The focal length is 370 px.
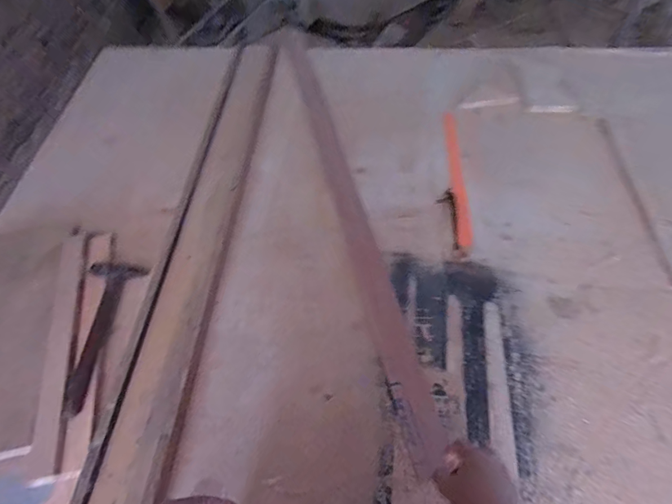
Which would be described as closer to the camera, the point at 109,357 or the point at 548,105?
the point at 109,357

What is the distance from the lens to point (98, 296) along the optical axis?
0.703 m

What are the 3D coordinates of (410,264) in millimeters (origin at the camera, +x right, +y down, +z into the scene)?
(153, 26, 760)

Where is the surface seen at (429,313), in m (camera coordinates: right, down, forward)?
(0.177, 0.116, 0.700)

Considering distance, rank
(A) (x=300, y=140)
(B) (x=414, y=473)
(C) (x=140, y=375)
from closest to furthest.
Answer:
(B) (x=414, y=473) → (C) (x=140, y=375) → (A) (x=300, y=140)

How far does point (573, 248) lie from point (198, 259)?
0.771 metres

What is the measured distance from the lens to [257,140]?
94.5 cm

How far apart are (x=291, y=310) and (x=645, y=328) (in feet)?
2.116

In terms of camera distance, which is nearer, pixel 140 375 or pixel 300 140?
pixel 140 375

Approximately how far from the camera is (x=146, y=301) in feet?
2.308

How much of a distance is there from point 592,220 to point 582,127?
0.947ft

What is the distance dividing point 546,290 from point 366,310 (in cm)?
34.9

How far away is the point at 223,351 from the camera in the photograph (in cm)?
66.6

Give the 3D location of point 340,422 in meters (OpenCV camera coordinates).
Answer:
(0.007, 0.279, 0.607)

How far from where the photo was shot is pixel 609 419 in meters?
0.601

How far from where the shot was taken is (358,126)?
96.7 centimetres

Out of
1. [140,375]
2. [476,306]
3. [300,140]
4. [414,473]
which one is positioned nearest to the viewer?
[414,473]

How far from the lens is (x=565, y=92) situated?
1.007 metres

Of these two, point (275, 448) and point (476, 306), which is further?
point (476, 306)

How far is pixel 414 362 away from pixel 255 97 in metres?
0.796

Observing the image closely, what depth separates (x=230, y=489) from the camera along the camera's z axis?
56.8 cm

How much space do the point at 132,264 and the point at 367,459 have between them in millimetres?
573

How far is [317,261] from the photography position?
762mm
